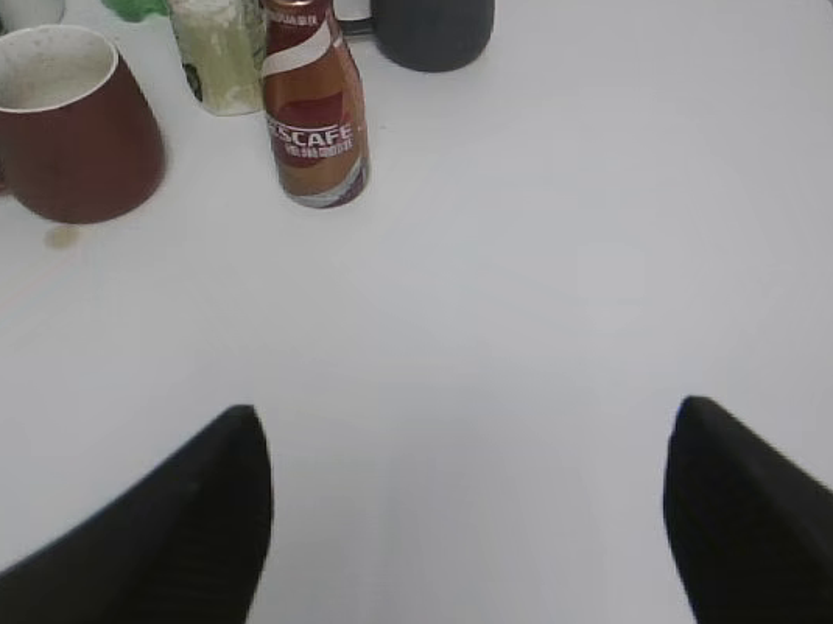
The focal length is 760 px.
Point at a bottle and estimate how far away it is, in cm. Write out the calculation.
Pixel: (313, 91)
Endpoints: (263, 86), (358, 77)
Size in pixels = √((358 - 263)² + (86 - 77)²) = 95 px
Real size ≈ 4.9 cm
Depth = focal length × real size / size in pixels = 760 × 4.9 / 95 = 39.2 cm
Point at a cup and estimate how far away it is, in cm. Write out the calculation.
Pixel: (70, 133)
Endpoints: (72, 27), (72, 223)
Size in pixels = 223 - 27 = 196 px
Real size ≈ 10.9 cm
Depth = focal length × real size / size in pixels = 760 × 10.9 / 196 = 42.3 cm
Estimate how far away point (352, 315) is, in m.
0.41
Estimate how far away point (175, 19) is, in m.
0.46
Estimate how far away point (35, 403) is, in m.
0.37
